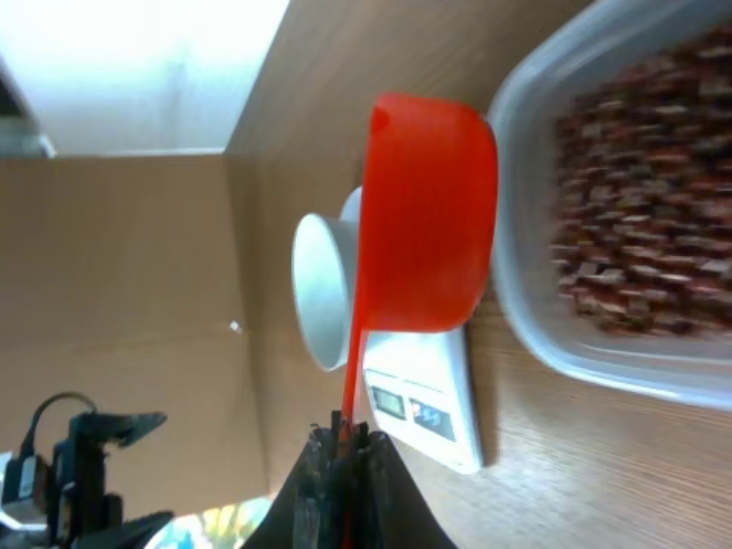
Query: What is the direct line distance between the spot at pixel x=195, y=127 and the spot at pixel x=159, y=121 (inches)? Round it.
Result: about 3 inches
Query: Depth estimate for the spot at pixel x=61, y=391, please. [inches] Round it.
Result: about 40 inches
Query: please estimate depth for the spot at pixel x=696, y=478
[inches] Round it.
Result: about 8 inches
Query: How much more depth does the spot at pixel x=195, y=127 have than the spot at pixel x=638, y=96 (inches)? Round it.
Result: about 33 inches
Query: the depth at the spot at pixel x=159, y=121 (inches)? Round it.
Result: about 37 inches
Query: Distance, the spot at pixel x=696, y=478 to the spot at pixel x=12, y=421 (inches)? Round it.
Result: about 46 inches
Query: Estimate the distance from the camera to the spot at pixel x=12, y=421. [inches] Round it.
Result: about 38 inches
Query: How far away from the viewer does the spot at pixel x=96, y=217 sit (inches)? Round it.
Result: about 42 inches
